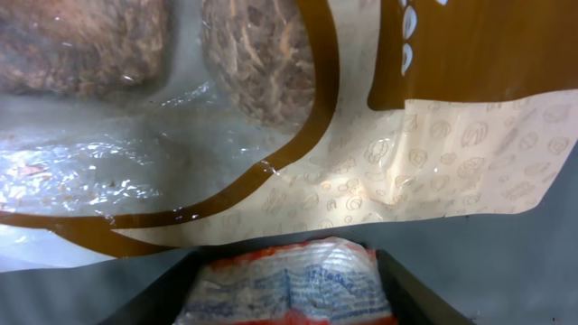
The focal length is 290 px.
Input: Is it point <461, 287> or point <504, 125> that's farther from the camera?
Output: My answer is point <461, 287>.
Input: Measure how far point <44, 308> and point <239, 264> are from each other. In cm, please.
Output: Around 7.5 cm, point to point.
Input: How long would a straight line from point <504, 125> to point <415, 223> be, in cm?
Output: 4.1 cm or so.
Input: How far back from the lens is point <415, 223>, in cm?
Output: 10.0 cm or so.
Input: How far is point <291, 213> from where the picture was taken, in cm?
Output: It's about 8.8 cm away.
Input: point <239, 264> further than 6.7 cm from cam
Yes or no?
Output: yes
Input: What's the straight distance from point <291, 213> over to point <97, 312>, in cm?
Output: Estimated: 8.2 cm.
